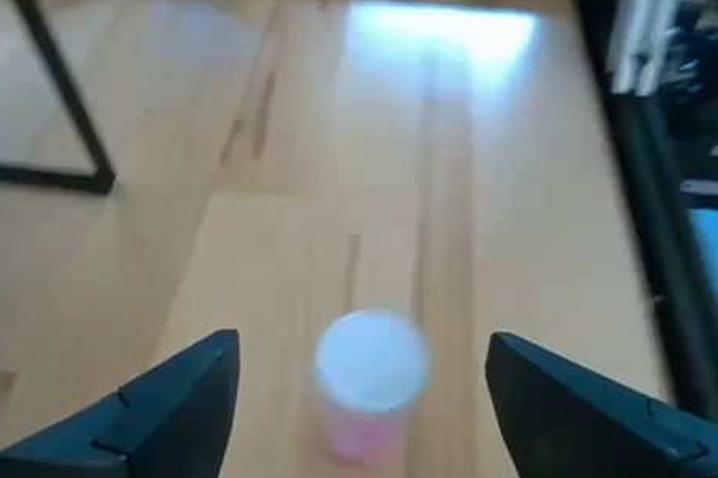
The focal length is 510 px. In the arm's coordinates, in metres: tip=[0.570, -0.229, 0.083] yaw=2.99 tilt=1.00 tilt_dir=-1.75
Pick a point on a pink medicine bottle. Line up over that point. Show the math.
Pink medicine bottle: pixel (364, 396)
Going straight down, the gripper lands at: (357, 391)
Gap right in the picture: about 0.002 m
Gap up in the picture: about -0.002 m
Picture right, in the arm's axes = (cos(yaw), sin(yaw)) = (cos(2.99), sin(2.99)) = (-0.989, 0.151)
Picture up, in the arm's axes = (-sin(yaw), cos(yaw)) = (-0.151, -0.989)
Move = gap right * picture right + gap up * picture up = 0.002 * (-0.989, 0.151) + (-0.002) * (-0.151, -0.989) = (-0.002, 0.002) m
New position = tip + move = (0.570, -0.229) + (-0.002, 0.002) = (0.568, -0.227) m
Distance to move = sqrt((-0.002)^2 + 0.002^2) = 0.003 m
Lined up before moving (within 0.02 m)? 0.003 < 0.02, so yes
